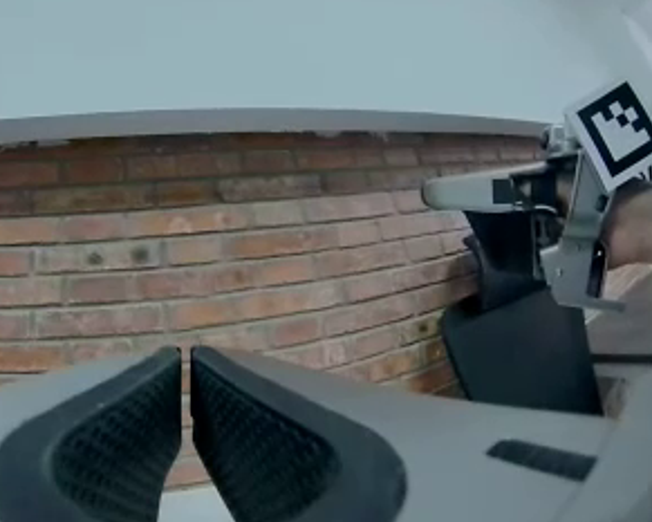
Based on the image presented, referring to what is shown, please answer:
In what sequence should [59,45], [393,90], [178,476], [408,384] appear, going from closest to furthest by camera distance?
[59,45]
[178,476]
[393,90]
[408,384]

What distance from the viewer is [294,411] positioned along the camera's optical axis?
0.261ft

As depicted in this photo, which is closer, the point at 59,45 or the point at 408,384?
the point at 59,45

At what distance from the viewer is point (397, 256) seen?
33.38 inches

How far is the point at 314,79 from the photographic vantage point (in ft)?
2.04

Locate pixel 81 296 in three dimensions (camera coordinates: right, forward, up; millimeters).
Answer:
(-418, 499, -84)

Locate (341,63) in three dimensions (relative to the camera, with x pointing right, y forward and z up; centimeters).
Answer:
(5.8, 66.2, 40.4)

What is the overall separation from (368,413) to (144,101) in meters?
0.55

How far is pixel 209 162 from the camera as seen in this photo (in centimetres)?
64.2

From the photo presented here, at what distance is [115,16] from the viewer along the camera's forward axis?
43.0 centimetres

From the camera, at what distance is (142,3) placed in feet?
1.50

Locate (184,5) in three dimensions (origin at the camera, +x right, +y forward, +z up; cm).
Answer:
(-23.9, 50.2, 50.1)

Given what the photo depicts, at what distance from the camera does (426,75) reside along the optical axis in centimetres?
78.8

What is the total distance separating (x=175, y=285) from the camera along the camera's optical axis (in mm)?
589

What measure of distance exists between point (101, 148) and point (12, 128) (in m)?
0.19

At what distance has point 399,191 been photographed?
879 millimetres

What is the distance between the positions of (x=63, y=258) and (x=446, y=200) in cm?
59.4

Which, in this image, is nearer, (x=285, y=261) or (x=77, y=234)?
(x=77, y=234)

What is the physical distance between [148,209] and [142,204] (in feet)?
0.05

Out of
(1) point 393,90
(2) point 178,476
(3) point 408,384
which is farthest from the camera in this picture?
(3) point 408,384

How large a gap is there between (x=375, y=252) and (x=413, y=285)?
130 millimetres

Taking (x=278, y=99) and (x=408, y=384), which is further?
(x=408, y=384)

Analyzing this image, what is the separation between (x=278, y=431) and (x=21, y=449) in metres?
0.06
